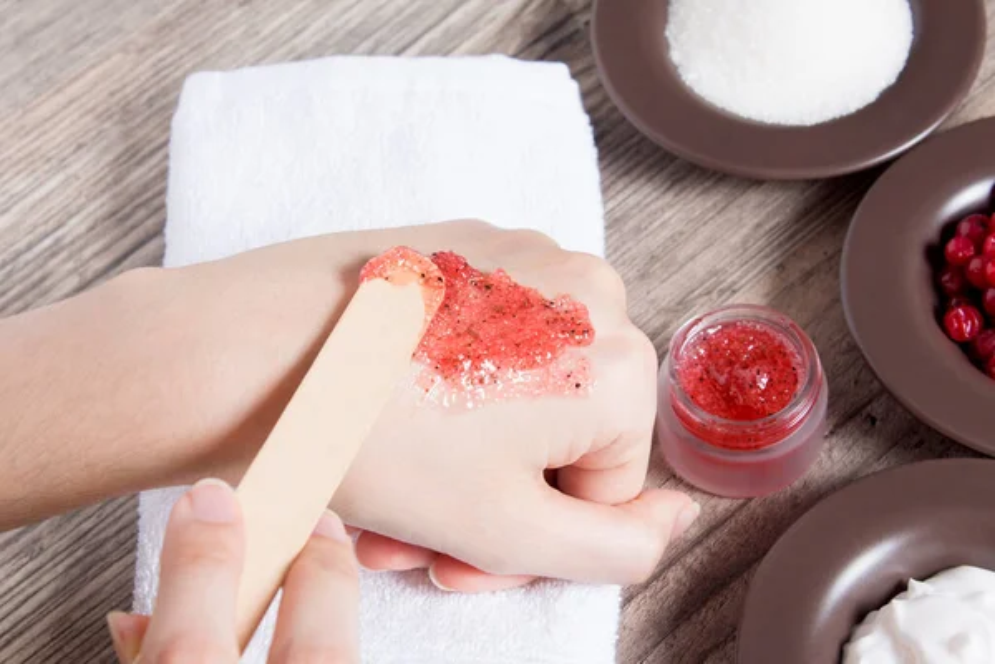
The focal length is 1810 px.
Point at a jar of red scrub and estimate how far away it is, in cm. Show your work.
Pixel: (742, 402)
Endpoints: (737, 497), (747, 306)
Size in the image = √((747 - 737)² + (497 - 306)²) = 191 px
Actual size ≈ 5.5 cm
Distance from the camera = focal length · actual size / size in the image = 1810 · 5.5 / 191 = 52.1 cm
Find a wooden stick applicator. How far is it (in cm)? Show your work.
Pixel: (329, 420)
Endpoints: (239, 643), (415, 254)
Size in the image = √((415 - 239)² + (643 - 254)²) = 427 px
Actual size ≈ 10.2 cm
Distance from the camera = focal length · actual size / size in the image = 1810 · 10.2 / 427 = 43.2 cm
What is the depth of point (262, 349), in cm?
46.4
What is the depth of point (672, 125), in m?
0.572
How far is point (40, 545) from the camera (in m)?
0.537
